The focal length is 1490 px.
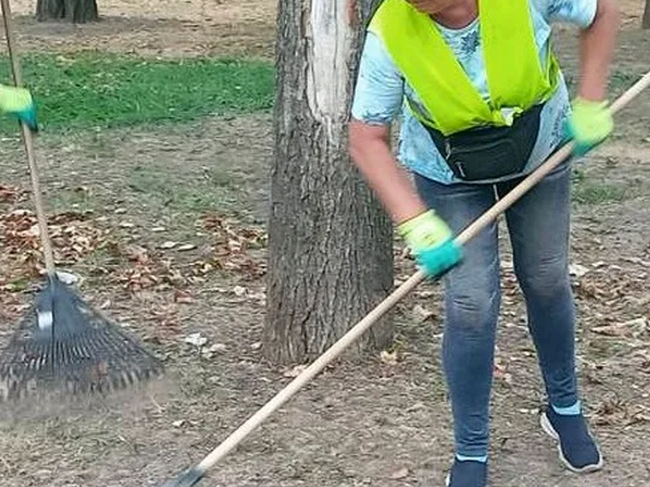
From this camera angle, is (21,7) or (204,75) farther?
(21,7)

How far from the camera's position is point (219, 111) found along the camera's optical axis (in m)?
11.4

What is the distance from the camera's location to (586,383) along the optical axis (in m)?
5.18

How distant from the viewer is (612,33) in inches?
154

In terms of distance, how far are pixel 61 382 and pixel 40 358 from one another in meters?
0.12

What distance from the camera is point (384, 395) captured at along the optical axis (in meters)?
4.96

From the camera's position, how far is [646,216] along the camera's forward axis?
26.0ft

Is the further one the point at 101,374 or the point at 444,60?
the point at 101,374

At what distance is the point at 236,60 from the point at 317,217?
1062 cm

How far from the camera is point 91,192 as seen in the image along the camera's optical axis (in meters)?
8.18

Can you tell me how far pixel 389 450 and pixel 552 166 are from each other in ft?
3.60

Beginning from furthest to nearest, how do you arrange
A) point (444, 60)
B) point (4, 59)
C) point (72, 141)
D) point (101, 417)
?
point (4, 59) > point (72, 141) > point (101, 417) > point (444, 60)

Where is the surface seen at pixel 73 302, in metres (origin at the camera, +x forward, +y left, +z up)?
(5.10, 0.87, -0.21)

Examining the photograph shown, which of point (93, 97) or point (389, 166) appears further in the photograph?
point (93, 97)

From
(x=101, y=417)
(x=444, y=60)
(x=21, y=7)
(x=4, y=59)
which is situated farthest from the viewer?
(x=21, y=7)

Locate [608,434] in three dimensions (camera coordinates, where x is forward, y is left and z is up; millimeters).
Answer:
(4730, -876, -594)

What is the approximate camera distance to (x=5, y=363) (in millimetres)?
4899

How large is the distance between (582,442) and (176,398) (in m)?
1.34

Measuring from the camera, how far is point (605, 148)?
394 inches

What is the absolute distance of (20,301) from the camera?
603 centimetres

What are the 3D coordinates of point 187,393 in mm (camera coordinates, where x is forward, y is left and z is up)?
(4975, 463, -503)

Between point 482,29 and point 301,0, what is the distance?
1215mm

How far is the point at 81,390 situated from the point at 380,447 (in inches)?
40.7
